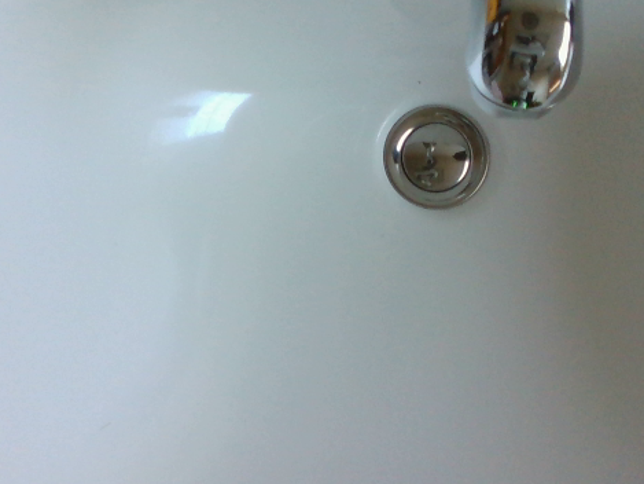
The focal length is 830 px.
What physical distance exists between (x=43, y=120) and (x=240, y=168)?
0.077 metres

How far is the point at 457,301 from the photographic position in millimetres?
335

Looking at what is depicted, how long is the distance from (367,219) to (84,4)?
0.135m

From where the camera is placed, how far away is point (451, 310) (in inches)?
13.18

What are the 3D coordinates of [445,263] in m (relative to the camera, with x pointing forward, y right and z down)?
(0.335, 0.050, 0.009)

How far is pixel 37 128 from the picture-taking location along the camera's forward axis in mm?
304

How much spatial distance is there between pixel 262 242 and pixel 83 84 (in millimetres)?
92

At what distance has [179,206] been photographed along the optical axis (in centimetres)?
33.1

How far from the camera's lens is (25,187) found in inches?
12.08

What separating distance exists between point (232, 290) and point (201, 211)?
1.36 inches

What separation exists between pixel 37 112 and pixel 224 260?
0.297 ft

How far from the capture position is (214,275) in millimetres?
334

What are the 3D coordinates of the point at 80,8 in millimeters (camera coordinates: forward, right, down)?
(303, -89, -86)

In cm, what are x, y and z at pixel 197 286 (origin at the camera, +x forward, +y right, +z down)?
(33.2, -5.0, 1.8)

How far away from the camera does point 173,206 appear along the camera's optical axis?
1.085 feet

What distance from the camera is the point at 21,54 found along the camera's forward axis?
0.996 feet

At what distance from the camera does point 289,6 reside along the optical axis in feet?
1.001
